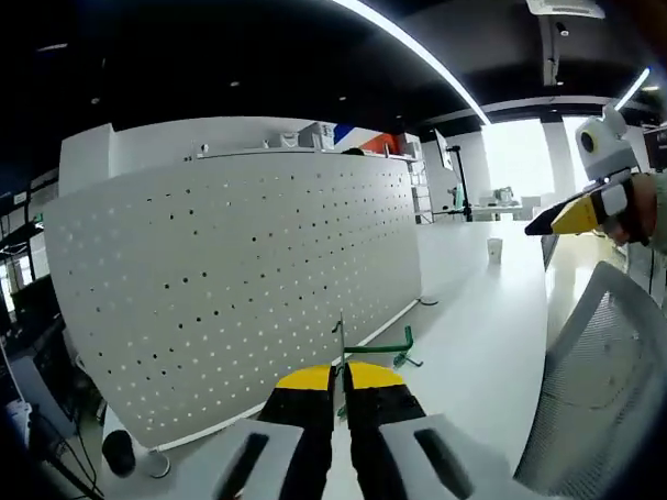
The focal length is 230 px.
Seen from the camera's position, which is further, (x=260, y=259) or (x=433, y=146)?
(x=433, y=146)

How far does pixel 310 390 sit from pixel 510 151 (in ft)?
19.173

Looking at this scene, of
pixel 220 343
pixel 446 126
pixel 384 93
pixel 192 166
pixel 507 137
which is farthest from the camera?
pixel 446 126

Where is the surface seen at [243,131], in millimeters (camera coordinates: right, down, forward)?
(-1189, -1569, 2623)

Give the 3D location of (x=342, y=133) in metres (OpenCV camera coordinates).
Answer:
(0.159, -2.170, 3.956)

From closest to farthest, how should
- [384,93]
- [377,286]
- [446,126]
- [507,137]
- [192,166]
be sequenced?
1. [192,166]
2. [377,286]
3. [384,93]
4. [507,137]
5. [446,126]

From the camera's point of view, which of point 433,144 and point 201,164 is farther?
point 433,144

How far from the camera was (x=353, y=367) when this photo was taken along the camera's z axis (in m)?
0.097

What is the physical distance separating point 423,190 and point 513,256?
4.316 m

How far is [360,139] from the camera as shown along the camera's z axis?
4.249 metres

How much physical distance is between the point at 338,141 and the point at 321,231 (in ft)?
13.274

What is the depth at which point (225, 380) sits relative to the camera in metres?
0.262

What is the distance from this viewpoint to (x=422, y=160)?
468.1 centimetres

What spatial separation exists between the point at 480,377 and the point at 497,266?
0.569 m

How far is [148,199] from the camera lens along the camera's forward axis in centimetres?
20.1

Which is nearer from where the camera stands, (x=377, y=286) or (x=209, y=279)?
(x=209, y=279)

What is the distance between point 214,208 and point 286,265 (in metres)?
0.130

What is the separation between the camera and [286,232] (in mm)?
331

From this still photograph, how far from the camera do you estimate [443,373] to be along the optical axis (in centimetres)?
30.8

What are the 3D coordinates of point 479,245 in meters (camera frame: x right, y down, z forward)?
(0.730, -0.026, 1.000)

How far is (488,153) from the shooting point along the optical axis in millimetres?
4154

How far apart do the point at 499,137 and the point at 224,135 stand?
543.9 centimetres

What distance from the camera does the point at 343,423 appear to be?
0.252m
